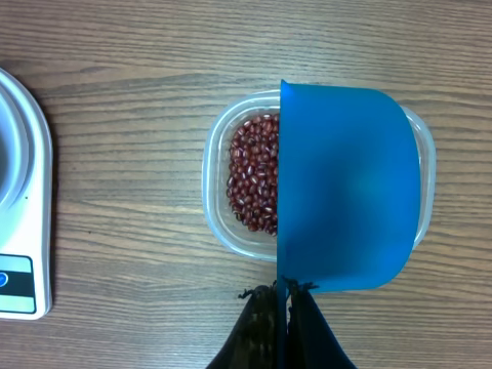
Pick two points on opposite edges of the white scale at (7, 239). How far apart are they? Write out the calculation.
True size ≈ 21.0 cm
Edges: (8, 74), (8, 318)
Size in the image = 318 − 74 = 244 px
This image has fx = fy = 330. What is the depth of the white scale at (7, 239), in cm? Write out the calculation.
Distance from the camera = focal length × true size ÷ size in the image = 330 × 21.0 ÷ 244 = 28.4 cm
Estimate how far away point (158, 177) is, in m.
0.298
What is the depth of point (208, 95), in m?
0.293
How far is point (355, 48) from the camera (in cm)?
29.3
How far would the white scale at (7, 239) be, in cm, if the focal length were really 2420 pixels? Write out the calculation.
Distance from the camera = focal length × true size ÷ size in the image = 2420 × 21.0 ÷ 244 = 208.3 cm
